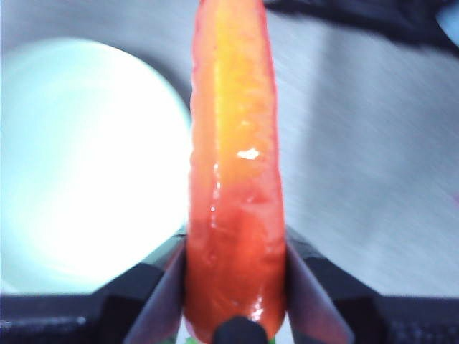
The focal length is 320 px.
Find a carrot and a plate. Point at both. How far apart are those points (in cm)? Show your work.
Carrot: at (236, 186), depth ≈ 10.0 cm
Plate: at (87, 165), depth ≈ 26.4 cm
Gap across the image ≈ 12.1 cm
Depth gap = 26.4 - 10.0 = 16.4 cm
Total distance = sqrt(gap across the image^2 + depth gap^2) = sqrt(12.1^2 + 16.4^2) = 20.4 cm
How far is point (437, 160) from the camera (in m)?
0.235
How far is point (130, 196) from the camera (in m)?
0.257
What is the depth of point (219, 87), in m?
0.106
